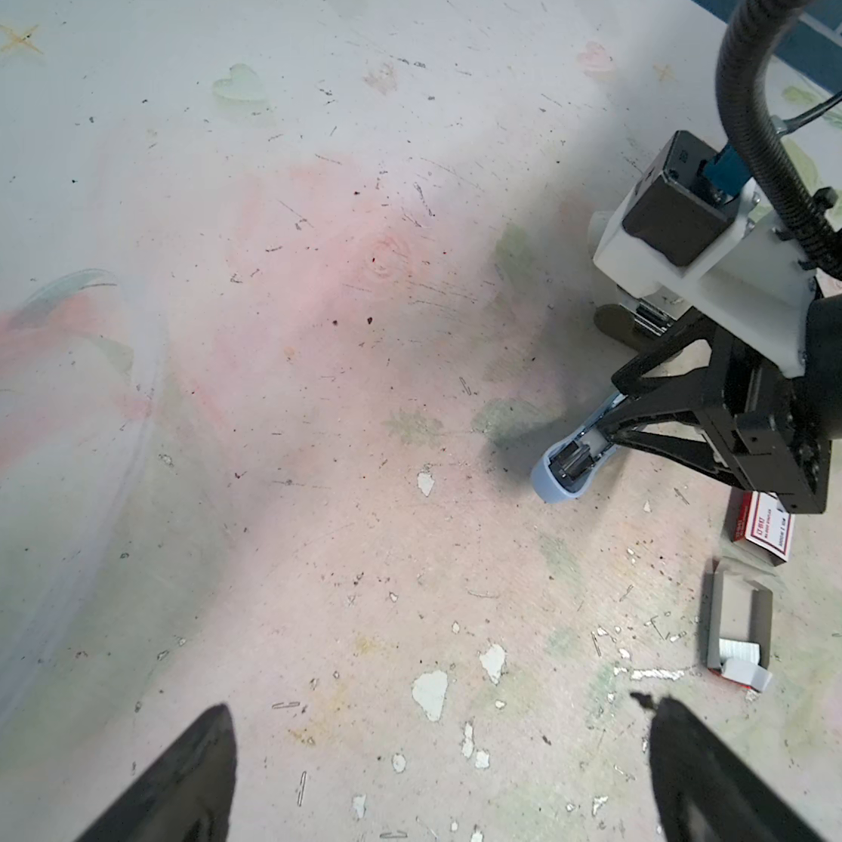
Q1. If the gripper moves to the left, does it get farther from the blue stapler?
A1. Yes

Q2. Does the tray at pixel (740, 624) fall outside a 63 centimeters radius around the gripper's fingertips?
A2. No

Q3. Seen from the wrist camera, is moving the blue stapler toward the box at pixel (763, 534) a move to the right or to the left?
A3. Right

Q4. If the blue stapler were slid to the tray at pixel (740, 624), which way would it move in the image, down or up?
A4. Down

